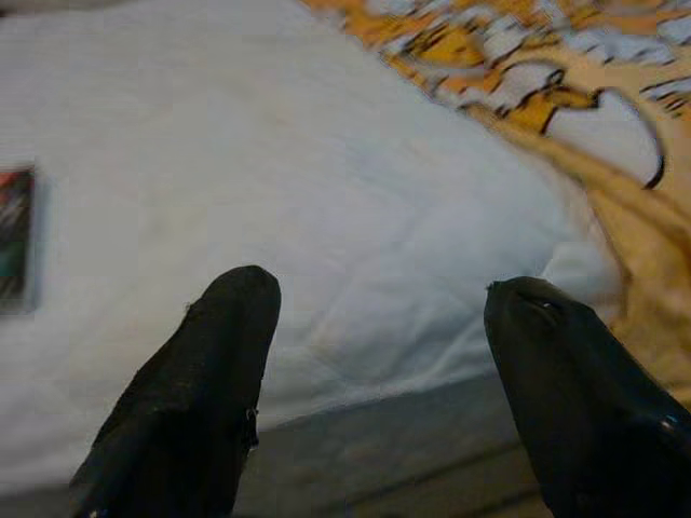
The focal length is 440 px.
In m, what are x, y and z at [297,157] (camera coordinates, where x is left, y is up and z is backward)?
(0.059, 0.117, -0.497)

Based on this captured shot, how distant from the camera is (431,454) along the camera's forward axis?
0.480 metres

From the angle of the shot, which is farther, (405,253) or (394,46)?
(394,46)

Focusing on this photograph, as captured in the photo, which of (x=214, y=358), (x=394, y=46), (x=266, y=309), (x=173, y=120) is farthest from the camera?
(x=394, y=46)

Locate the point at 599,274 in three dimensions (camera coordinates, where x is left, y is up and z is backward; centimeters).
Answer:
(-22.8, -1.2, -40.4)

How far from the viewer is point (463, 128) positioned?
52.1 centimetres

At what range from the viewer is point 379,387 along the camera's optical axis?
0.368 meters

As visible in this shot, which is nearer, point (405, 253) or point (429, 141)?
point (405, 253)

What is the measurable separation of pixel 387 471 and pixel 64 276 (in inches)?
14.30

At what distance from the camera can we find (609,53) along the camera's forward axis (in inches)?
24.56

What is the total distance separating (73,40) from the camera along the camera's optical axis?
33.68 inches

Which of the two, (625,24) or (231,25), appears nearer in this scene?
(625,24)

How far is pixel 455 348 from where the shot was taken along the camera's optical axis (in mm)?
378

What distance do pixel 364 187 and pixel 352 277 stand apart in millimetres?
116

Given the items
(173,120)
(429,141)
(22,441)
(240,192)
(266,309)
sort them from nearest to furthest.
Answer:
1. (266,309)
2. (22,441)
3. (240,192)
4. (429,141)
5. (173,120)

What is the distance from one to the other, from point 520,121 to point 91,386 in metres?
0.475

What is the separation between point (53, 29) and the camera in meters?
0.902

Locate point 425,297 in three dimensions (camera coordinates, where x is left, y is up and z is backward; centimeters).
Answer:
(-6.4, -3.0, -37.4)

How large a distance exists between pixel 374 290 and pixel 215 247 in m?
0.147

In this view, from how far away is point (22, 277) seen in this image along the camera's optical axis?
1.156ft

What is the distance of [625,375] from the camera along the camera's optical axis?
0.063 metres

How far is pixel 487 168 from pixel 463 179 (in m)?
0.032

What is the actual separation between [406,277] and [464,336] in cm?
7.0
